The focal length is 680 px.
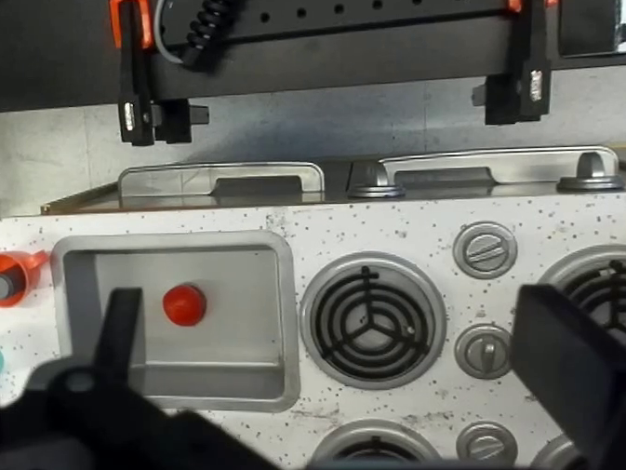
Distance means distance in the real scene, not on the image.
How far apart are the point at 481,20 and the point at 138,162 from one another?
866mm

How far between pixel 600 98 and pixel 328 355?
2.375 feet

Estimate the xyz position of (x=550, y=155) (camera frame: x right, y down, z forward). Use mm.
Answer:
(235, -80, 727)

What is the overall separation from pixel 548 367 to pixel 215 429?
0.287 ft

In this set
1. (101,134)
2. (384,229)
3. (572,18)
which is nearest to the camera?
(572,18)

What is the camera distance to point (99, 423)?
0.324ft

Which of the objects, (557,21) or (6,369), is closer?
(557,21)

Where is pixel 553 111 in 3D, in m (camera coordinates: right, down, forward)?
(0.379, -0.198, 1.156)

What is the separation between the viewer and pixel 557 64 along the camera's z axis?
19.88 inches

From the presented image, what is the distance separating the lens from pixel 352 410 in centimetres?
68.6

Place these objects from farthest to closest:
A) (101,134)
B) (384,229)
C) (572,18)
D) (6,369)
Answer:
(101,134)
(6,369)
(384,229)
(572,18)

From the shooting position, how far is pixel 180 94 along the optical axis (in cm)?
50.9

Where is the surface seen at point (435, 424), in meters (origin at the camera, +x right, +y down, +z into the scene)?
(0.116, 0.183, 0.682)

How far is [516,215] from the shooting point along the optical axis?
2.105ft

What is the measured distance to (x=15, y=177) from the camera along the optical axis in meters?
1.26

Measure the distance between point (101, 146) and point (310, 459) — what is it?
2.515 ft

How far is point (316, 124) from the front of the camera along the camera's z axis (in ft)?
3.90

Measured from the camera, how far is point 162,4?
1.600 ft

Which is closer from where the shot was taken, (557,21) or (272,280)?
(557,21)

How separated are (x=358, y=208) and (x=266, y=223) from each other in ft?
0.29

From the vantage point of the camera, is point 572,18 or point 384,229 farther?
point 384,229

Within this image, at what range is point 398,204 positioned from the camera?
645 mm

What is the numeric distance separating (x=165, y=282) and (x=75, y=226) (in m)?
0.12
